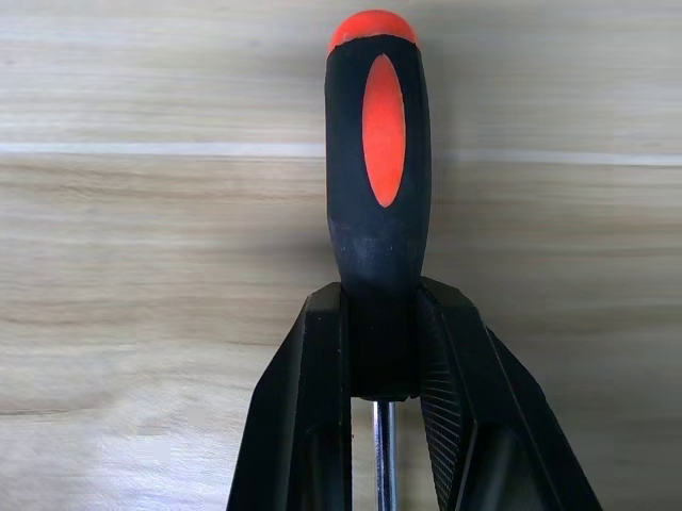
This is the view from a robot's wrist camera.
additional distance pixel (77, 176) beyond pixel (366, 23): 3.6 centimeters
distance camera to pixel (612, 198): 13.3 centimeters
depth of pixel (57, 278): 12.2 centimeters
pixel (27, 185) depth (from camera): 12.8 centimeters
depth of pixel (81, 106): 13.4 centimeters
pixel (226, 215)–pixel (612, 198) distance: 12.3 centimeters
